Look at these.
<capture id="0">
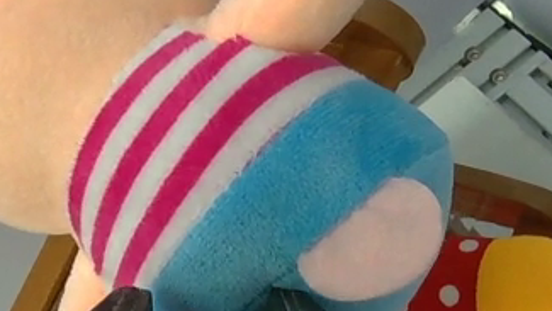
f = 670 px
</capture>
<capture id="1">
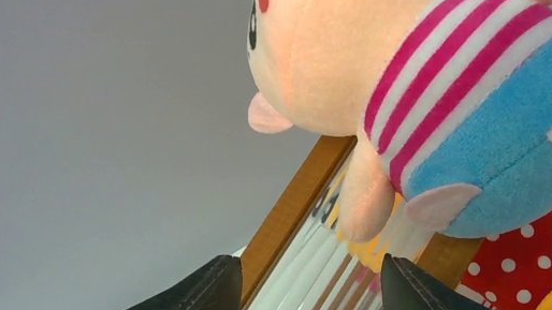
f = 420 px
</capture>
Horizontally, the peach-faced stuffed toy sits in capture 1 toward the right.
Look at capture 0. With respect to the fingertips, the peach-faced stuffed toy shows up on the left side of the frame.
